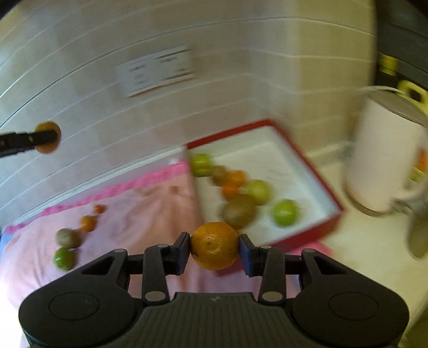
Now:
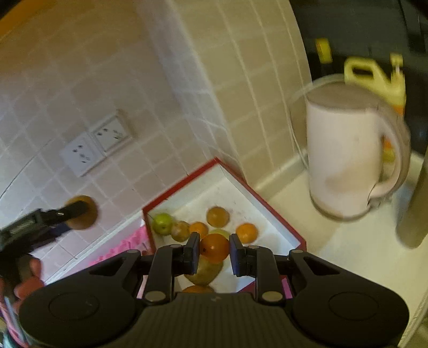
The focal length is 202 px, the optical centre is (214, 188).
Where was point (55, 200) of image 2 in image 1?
[91, 114]
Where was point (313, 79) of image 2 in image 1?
[375, 84]
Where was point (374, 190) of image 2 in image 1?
[401, 195]
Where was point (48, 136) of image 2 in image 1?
[110, 48]
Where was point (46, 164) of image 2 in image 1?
[97, 75]
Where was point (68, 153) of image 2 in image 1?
[124, 70]
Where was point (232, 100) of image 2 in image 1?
[308, 72]
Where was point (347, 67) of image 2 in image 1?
[405, 87]
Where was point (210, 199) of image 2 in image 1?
[252, 155]
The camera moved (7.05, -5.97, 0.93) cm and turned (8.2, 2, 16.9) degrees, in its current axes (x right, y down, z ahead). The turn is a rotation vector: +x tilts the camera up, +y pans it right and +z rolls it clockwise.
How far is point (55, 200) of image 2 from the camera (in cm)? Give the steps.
Same point in image 1: (91, 114)
Lens distortion: too large to triangulate
Depth ≈ 40.9 cm
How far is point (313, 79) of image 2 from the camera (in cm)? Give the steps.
Same point in image 1: (375, 84)
Lens distortion: too large to triangulate
Depth ≈ 40.5 cm
